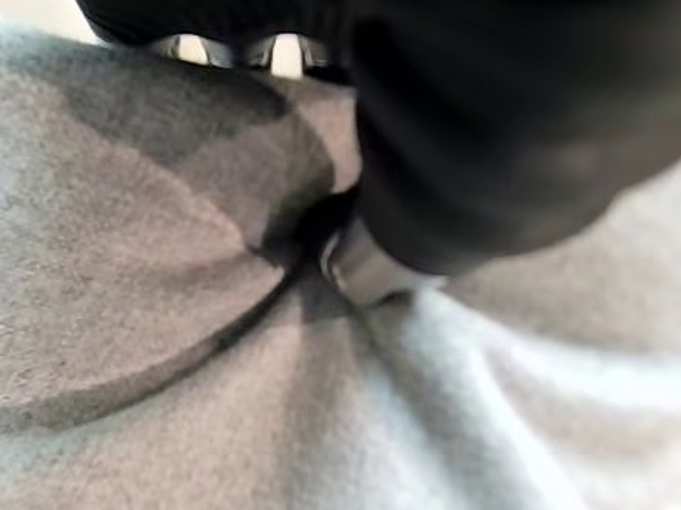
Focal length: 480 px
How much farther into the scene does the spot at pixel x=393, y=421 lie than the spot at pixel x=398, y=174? 2.1 cm.
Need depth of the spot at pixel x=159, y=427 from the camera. 8.0 cm.
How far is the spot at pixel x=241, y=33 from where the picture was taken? 8.0 cm.
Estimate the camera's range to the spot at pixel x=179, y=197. 8.4 cm.
